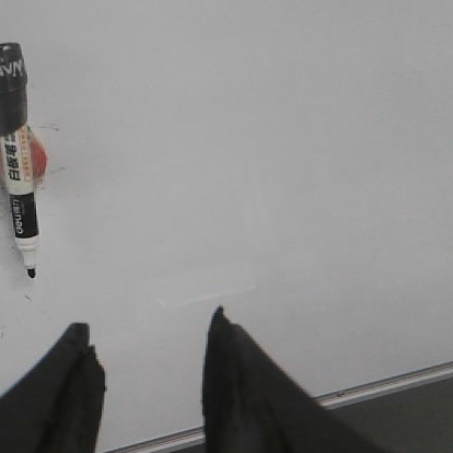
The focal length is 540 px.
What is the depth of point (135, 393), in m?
0.419
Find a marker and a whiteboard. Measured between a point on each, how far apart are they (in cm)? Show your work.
Marker: pixel (3, 59), depth ≈ 27.6 cm
Whiteboard: pixel (285, 163), depth ≈ 36.3 cm
Offset in the image plane ≈ 17.0 cm
Depth offset = 36.3 − 27.6 = 8.7 cm
Total distance = √(offset in the image plane² + depth offset²) = √(17.0² + 8.7²) = 19.1 cm
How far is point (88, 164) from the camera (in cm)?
33.6
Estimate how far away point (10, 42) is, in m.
0.299
